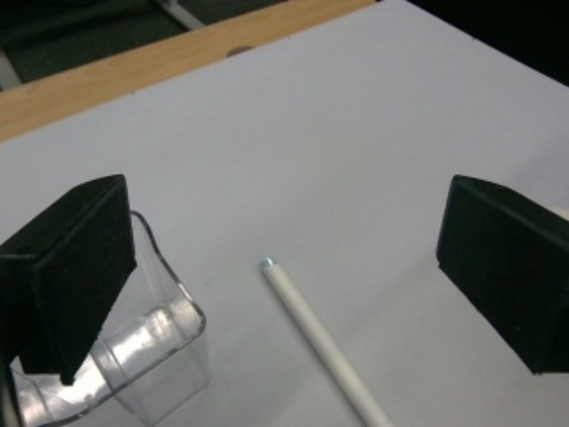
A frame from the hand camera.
- Which one's further back, the spot at pixel 365,298 or the spot at pixel 383,180? Tell me briefly.
- The spot at pixel 383,180 lies farther out.
- Is the holder at 150,328 in excess of 510 millimetres from the lens?
- no
- Of the spot at pixel 303,141 and the stick at 319,342, which is a longer way from the camera? Tell me briefly.
- The spot at pixel 303,141, it's more distant.
- Guess how far the spot at pixel 164,399 is from the lens. Tell me briefly.
- Approximately 184 millimetres.
